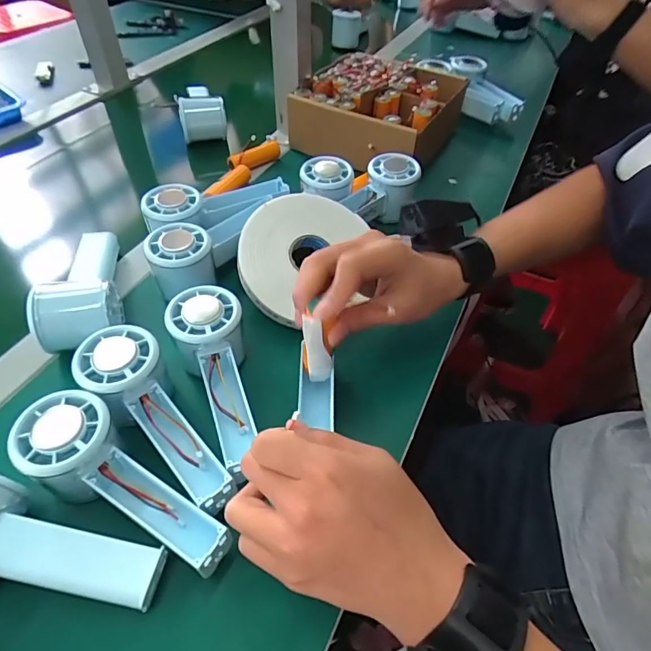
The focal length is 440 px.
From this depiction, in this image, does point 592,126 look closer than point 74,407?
No

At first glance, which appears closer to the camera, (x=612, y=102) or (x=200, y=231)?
(x=200, y=231)

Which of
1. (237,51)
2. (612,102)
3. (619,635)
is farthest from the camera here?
(237,51)

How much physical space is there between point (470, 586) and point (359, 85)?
22.93 inches

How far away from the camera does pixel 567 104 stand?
82.2 centimetres

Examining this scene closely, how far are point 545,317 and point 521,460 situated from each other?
109.5cm

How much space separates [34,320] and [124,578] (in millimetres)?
210

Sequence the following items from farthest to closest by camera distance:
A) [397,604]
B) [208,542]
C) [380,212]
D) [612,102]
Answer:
[612,102]
[380,212]
[208,542]
[397,604]

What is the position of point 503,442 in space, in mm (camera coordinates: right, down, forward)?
(187, 124, 466)

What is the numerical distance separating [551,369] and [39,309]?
40.93 inches

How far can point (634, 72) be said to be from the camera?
68.2cm

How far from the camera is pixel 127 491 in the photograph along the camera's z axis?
294 mm

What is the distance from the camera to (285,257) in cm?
40.6

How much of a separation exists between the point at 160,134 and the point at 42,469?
69.6 cm

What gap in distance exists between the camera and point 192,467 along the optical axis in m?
0.31

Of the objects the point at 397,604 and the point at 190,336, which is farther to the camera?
the point at 190,336

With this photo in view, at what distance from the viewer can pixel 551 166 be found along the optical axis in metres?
0.77

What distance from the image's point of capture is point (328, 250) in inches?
12.42

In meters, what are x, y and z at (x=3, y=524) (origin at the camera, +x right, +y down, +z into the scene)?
(-0.187, 0.115, 0.256)

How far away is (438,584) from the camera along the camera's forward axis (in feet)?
0.72

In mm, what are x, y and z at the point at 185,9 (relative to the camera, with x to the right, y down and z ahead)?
(-335, -758, 1059)

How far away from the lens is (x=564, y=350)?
1.04 meters

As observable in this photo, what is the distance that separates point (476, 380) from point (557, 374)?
0.20 metres
